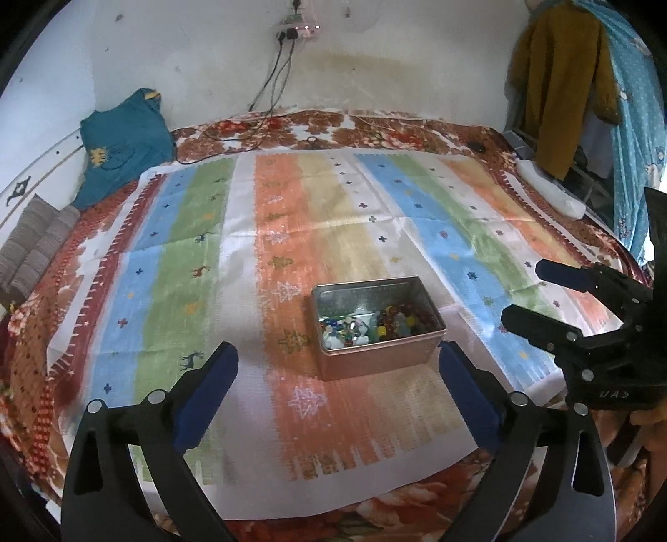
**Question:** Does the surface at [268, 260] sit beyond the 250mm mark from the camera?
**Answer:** yes

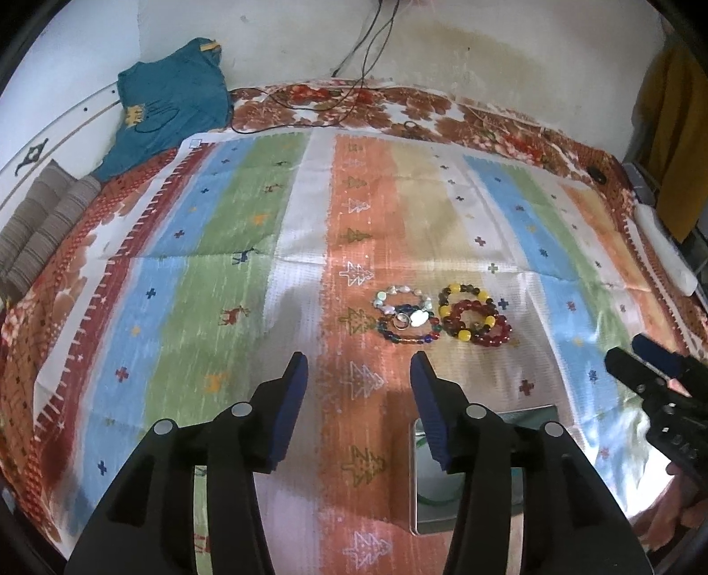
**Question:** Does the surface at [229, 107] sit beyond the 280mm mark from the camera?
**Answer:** yes

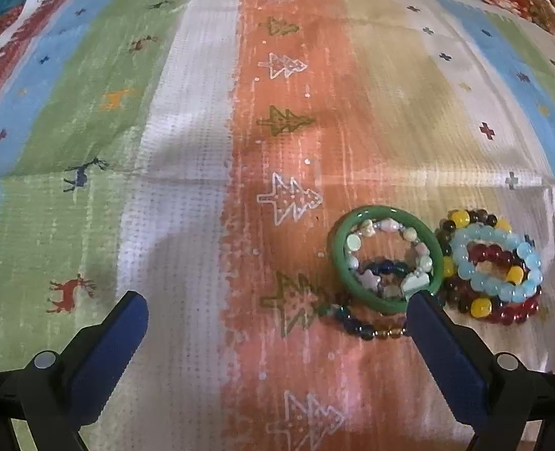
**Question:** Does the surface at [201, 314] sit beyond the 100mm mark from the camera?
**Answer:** yes

